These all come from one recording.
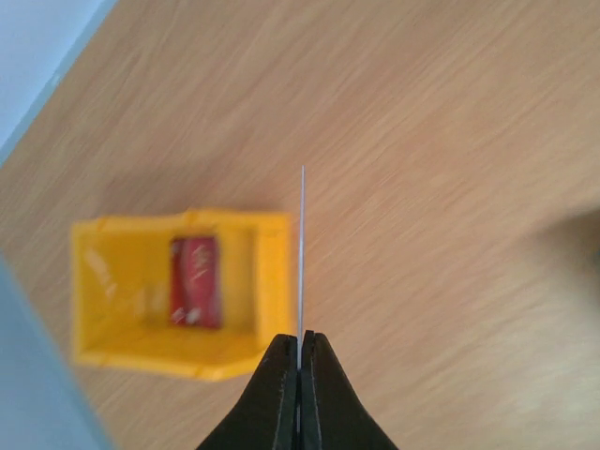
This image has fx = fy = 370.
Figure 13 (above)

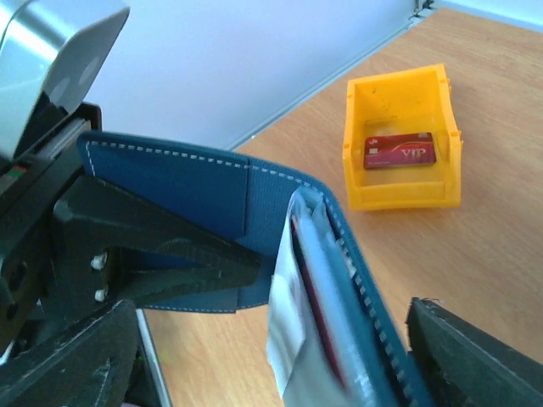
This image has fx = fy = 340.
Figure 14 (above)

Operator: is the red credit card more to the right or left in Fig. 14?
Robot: Right
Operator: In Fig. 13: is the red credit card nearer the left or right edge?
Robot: Left
